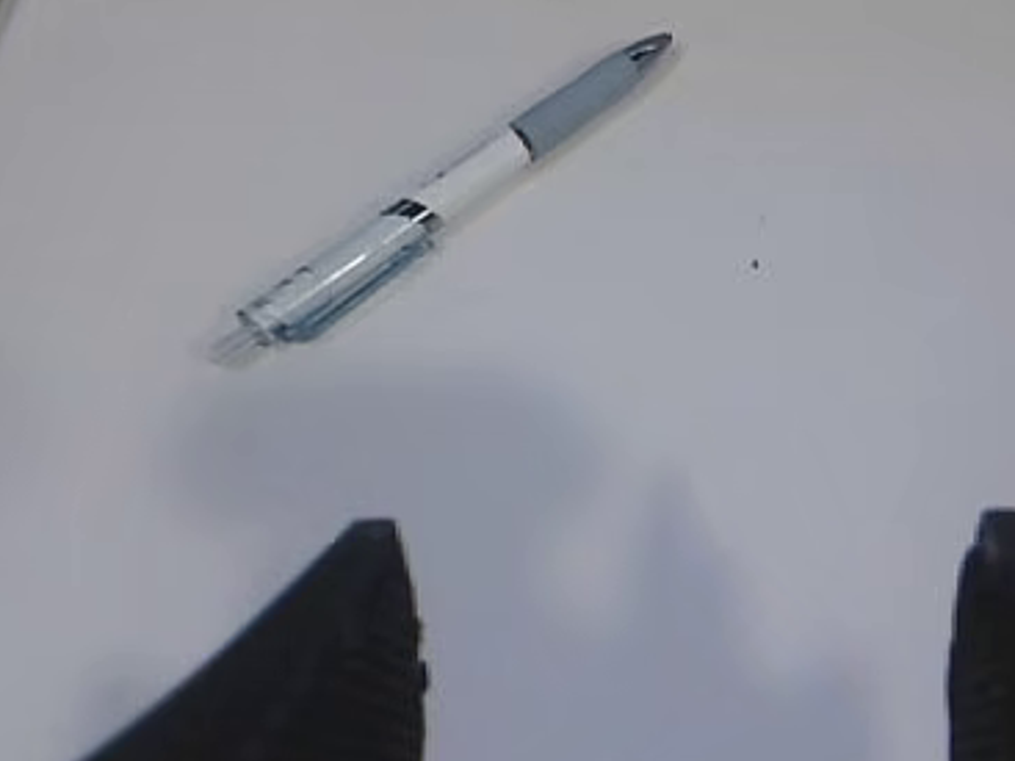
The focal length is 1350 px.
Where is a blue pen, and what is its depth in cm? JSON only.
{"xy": [446, 197], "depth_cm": 34.5}
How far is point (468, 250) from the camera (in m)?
0.349
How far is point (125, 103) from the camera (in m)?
0.362
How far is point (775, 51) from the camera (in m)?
0.387
